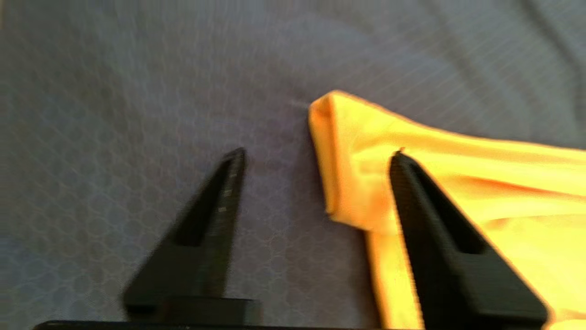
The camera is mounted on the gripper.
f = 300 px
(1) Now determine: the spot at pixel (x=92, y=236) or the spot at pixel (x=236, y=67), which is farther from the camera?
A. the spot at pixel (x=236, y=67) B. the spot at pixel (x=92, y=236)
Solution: A
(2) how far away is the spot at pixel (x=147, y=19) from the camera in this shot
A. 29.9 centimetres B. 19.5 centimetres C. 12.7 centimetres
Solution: C
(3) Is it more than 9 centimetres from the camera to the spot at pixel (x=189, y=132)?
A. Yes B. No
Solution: A
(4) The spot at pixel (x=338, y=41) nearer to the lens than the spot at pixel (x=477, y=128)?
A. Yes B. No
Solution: A
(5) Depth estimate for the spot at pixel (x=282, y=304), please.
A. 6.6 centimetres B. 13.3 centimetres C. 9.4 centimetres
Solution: B
